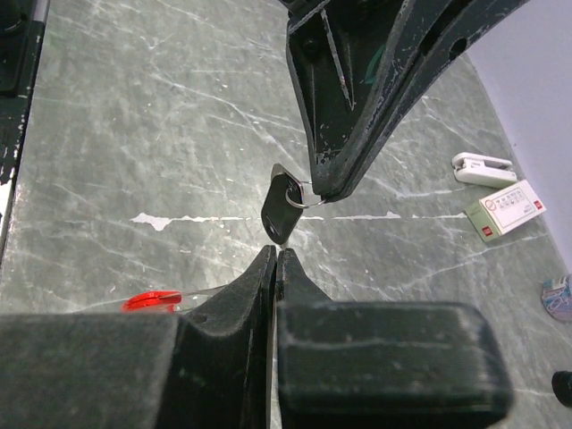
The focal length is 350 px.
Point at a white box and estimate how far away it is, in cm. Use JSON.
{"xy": [497, 214], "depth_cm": 48.0}
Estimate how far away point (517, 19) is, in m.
0.629
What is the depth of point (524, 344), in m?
0.446
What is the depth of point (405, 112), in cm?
14.6
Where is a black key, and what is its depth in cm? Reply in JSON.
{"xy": [281, 216], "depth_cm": 16.6}
